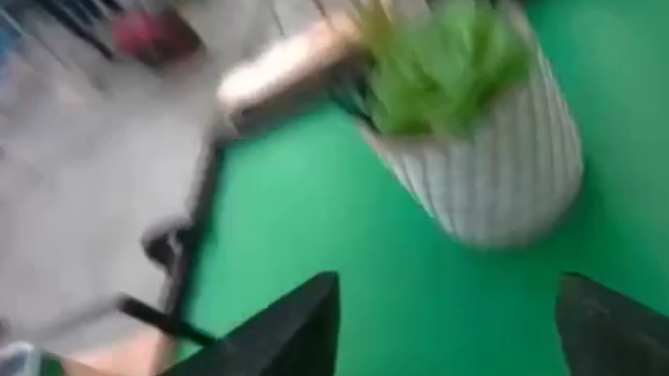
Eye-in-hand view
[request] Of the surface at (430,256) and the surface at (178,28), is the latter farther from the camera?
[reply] Yep
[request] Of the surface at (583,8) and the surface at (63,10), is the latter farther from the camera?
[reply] Yep
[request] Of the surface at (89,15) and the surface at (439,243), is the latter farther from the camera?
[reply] Nope
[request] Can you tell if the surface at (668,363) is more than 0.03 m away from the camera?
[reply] Yep
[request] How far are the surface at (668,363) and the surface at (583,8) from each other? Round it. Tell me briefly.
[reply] Around 0.48 m, point to point.
